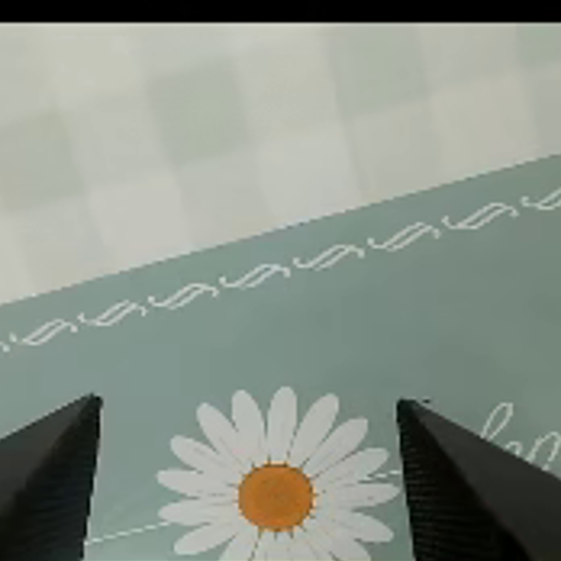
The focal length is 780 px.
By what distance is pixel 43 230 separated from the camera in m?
0.354

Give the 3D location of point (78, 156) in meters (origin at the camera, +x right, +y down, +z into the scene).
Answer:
(-0.090, -0.055, 0.345)

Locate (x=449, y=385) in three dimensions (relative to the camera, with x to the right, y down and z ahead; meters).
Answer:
(0.081, 0.051, 0.374)

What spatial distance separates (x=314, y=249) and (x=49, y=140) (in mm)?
128

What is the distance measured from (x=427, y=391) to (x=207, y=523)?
0.132m

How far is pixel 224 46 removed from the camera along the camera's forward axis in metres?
0.333

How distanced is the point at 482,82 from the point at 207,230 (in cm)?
13.5

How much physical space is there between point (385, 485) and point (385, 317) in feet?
0.295

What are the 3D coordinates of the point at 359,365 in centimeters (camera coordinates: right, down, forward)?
(3.8, 4.1, 37.1)

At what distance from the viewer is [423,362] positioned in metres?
0.371

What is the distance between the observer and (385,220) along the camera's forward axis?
35.2 centimetres

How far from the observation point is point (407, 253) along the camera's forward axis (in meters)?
0.356

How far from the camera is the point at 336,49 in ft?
1.093

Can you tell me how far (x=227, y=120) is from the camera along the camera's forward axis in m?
0.341

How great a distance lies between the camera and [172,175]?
13.66 inches

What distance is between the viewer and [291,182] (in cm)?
34.8

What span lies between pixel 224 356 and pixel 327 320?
0.171 ft

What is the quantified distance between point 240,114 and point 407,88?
73 mm
